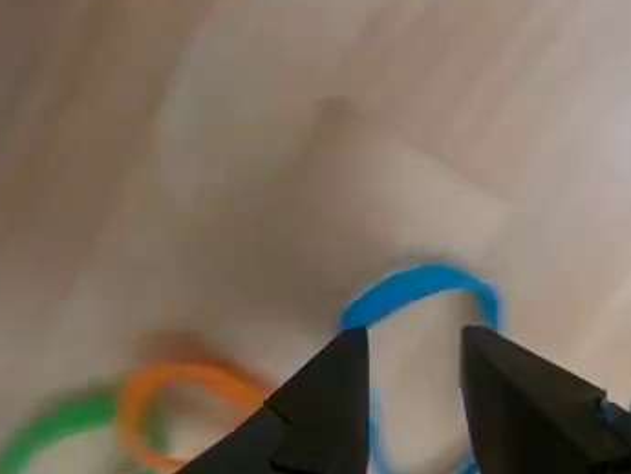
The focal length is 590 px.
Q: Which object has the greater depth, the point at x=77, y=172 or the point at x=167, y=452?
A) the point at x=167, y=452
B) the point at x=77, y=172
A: A) the point at x=167, y=452
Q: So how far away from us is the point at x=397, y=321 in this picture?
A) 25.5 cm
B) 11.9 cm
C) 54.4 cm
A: B) 11.9 cm
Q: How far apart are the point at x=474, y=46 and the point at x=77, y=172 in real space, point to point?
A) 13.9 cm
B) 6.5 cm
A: B) 6.5 cm
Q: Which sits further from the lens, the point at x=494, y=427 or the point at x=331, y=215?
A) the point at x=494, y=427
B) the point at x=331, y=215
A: B) the point at x=331, y=215
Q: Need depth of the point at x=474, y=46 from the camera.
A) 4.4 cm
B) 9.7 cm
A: B) 9.7 cm
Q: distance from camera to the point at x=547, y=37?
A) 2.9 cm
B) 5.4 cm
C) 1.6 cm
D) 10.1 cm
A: D) 10.1 cm
